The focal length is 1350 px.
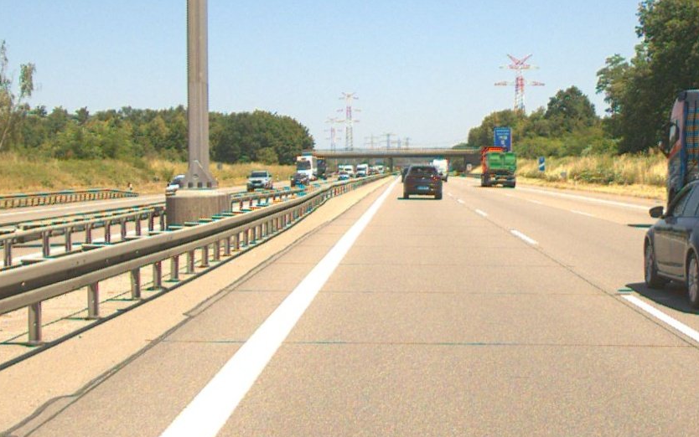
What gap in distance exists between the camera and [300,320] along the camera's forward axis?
45.1ft

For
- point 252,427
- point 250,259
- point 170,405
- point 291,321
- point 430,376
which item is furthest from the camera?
point 250,259

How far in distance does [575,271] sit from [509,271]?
1.00 m

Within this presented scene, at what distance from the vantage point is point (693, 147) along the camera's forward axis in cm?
3564

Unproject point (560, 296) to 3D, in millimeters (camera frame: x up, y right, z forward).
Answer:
(-906, 2544, 16262)

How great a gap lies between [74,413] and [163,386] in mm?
1017

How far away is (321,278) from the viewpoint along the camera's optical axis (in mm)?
19011

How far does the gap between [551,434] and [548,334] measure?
482 cm

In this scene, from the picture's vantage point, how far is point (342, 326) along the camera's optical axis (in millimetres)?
13330

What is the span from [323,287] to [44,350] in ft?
20.9

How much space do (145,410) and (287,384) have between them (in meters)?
1.37

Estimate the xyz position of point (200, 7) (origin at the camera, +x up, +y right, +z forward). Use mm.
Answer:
(4001, -2944, 26990)

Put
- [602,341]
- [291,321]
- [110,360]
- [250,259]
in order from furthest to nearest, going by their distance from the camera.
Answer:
[250,259] → [291,321] → [602,341] → [110,360]

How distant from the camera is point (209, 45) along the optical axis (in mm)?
27623

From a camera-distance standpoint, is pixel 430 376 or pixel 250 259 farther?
pixel 250 259

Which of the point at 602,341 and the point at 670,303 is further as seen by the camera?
the point at 670,303

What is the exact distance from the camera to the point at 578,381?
985cm

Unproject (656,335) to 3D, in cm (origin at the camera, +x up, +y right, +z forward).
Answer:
(-105, 289, 1262)

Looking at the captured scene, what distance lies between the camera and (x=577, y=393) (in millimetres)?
9324

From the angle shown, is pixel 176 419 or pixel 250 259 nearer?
pixel 176 419

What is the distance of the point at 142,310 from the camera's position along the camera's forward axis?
1472 cm

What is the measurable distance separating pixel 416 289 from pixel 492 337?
485cm

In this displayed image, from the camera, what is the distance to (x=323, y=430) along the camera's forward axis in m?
8.03
